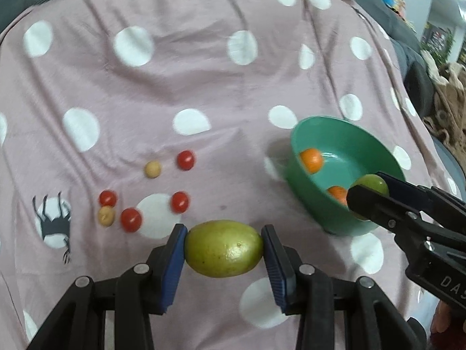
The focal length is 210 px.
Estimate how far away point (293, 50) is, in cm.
39.2
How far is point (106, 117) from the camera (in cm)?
28.0
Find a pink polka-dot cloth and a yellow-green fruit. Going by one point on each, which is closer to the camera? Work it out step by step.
Pink polka-dot cloth: pixel (158, 59), depth ≈ 28.3 cm
Yellow-green fruit: pixel (219, 248), depth ≈ 9.9 cm
Depths: 9.9 < 28.3
Answer: yellow-green fruit
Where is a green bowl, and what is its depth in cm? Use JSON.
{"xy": [352, 153], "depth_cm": 33.4}
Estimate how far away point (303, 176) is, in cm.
22.8
